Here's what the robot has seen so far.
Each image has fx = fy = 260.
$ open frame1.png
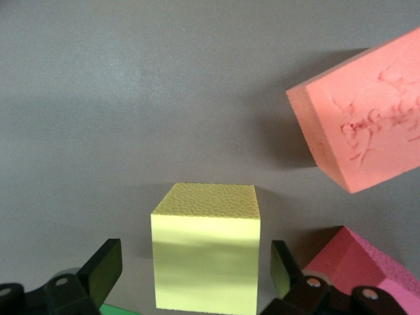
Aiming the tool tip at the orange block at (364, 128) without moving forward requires 8.4 cm to the right and 8.1 cm up.
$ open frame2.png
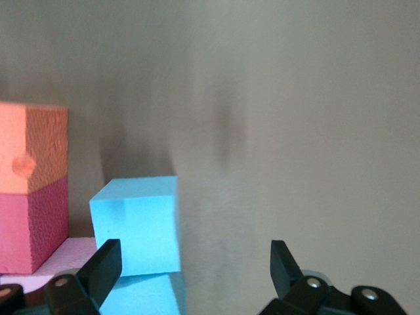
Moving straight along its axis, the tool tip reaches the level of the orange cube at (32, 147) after 1.5 cm.
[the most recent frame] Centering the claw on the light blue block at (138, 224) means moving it 3.6 cm to the left and 2.2 cm up.
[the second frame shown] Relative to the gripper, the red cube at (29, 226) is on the left.
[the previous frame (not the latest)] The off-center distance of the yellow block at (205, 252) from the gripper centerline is 0.7 cm to the right.
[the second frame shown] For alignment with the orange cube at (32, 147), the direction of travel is left.
